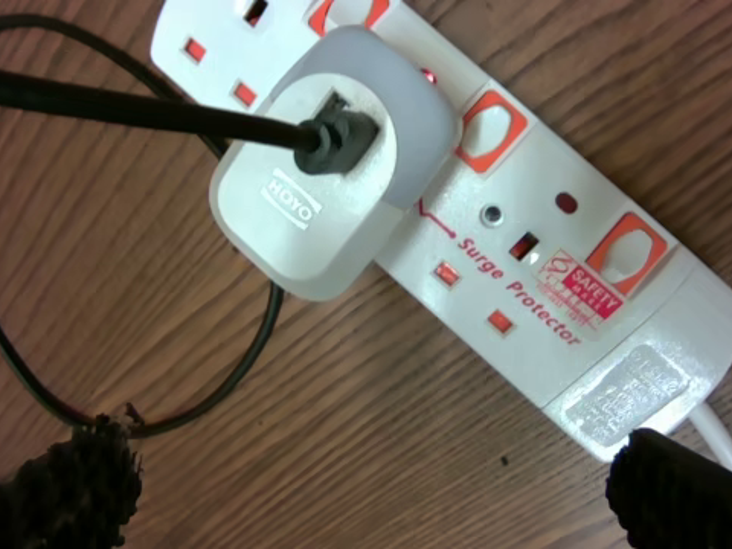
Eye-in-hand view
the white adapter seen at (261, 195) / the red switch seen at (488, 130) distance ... 2.7 inches
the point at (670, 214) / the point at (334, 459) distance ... 6.3 inches
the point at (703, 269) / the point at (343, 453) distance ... 5.9 inches
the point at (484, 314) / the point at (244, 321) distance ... 4.1 inches
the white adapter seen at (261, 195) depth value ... 5.1 inches
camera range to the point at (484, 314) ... 6.1 inches
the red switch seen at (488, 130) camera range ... 5.6 inches
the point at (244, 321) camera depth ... 8.2 inches
